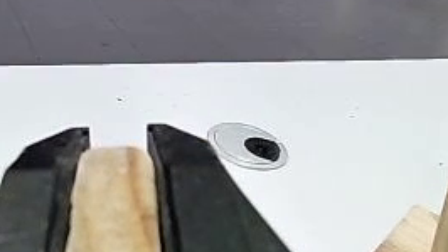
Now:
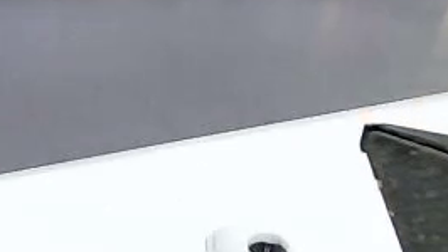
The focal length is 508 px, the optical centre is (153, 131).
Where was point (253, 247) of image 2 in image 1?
[248, 143]
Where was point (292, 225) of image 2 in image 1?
[286, 129]
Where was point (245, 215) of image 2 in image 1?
[244, 118]
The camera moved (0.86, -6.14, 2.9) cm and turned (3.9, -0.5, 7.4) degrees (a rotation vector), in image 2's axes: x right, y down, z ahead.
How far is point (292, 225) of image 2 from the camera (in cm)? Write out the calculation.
Match in image 1: (286, 129)
Lens distortion: small
Without the rotation = (286, 129) rotated by (-3.9, 0.5, -7.4) degrees = (292, 146)
Disparity in y = 146 - 225 = -79 px
Pixels from centre = 146 - 131 = 15 px
Depth = (focal length * move down - pixels from centre * move ahead) / disparity = (508 * (-6.14) - 15 * 2.9) / (-79) = (-3119.12 - 43.5) / (-79) = -3162.62 / (-79) = 40.0 cm
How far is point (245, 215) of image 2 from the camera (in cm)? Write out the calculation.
Match in image 1: (244, 118)
Lens distortion: small
Without the rotation = (244, 118) rotated by (-3.9, 0.5, -7.4) degrees = (248, 141)
Disparity in y = 141 - 215 = -74 px
Pixels from centre = 141 - 131 = 10 px
Depth = (focal length * move down - pixels from centre * move ahead) / disparity = (508 * (-6.14) - 10 * 2.9) / (-74) = (-3119.12 - 29) / (-74) = -3148.12 / (-74) = 42.5 cm
